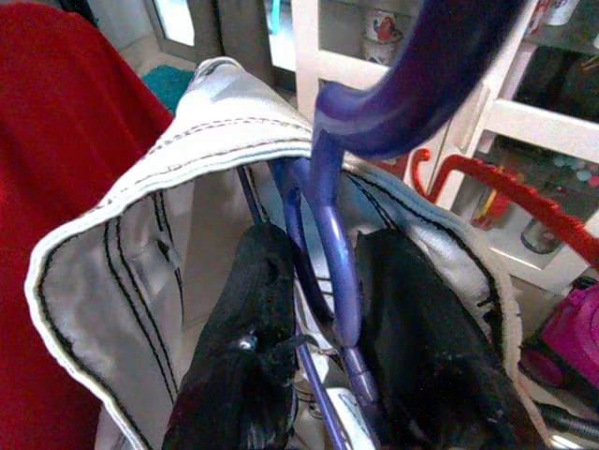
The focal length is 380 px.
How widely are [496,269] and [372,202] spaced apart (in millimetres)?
30

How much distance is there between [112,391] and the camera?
99mm

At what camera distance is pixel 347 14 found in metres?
0.732

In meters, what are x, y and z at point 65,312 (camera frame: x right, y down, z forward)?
(-0.056, 0.022, 0.090)

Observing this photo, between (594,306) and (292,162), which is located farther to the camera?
(594,306)

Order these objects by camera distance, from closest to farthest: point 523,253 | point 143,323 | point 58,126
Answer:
point 143,323 < point 58,126 < point 523,253

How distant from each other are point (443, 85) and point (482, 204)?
0.923 meters

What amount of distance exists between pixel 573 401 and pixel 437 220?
3.095 feet

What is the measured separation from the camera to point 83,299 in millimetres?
95

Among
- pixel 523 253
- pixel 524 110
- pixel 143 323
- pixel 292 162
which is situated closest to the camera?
pixel 292 162

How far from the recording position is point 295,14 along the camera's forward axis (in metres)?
0.713

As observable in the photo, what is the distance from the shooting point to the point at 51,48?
0.856 feet

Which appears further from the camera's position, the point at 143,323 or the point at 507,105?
the point at 507,105

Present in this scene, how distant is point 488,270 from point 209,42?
1264mm

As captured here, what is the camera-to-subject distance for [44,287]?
0.280 ft

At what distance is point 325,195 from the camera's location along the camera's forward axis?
0.071 metres

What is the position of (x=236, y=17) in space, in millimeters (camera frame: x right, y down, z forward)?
(-180, -577, 1065)

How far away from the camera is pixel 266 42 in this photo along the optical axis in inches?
44.11

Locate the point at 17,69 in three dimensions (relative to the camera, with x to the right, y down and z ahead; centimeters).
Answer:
(-17.7, -9.5, 23.6)

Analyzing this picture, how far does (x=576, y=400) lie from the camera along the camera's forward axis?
2.529 feet

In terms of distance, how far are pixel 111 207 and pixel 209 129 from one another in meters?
0.028

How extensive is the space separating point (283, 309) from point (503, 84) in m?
0.669

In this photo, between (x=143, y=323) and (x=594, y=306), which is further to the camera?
(x=594, y=306)
